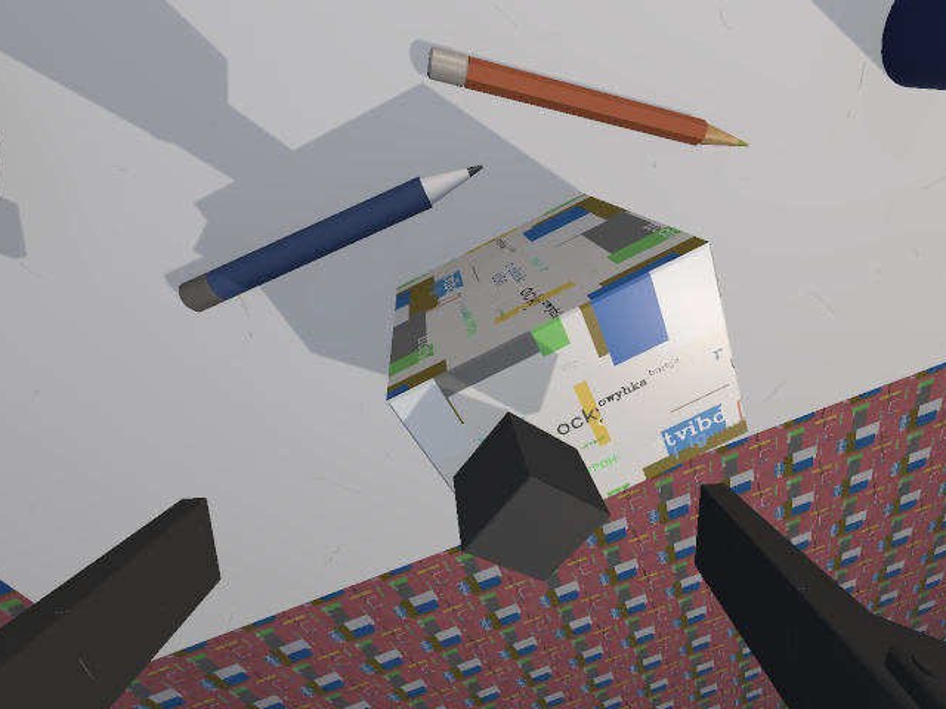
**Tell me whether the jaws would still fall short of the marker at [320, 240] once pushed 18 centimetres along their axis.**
No

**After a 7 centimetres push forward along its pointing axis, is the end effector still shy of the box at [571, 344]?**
No

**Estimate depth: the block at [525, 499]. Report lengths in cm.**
10.2 centimetres

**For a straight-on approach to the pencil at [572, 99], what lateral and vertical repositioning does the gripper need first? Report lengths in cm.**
Right by 3.8 centimetres, up by 11.8 centimetres

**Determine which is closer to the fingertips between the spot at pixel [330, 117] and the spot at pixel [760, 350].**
The spot at pixel [330, 117]

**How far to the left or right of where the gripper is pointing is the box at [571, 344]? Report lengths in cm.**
Right by 2.9 centimetres

